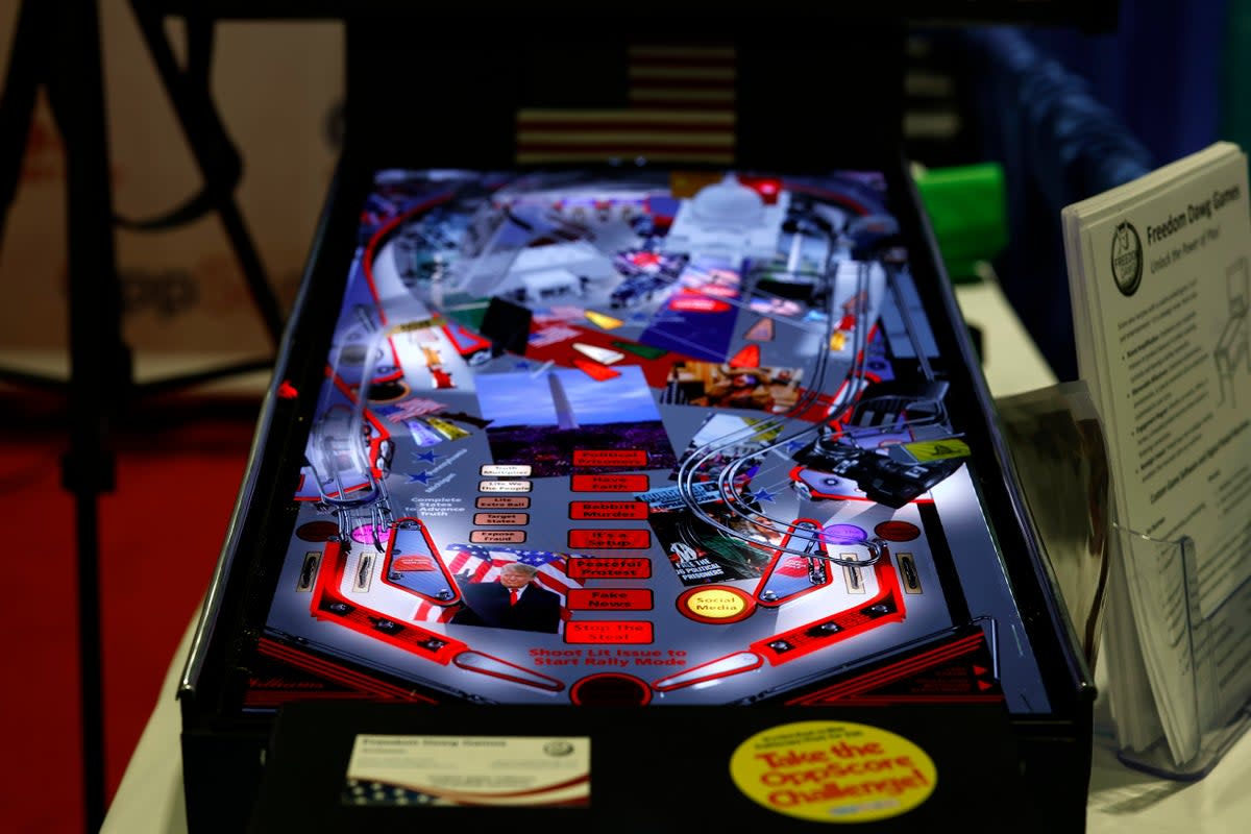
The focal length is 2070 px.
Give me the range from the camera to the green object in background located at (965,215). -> 4.1 feet
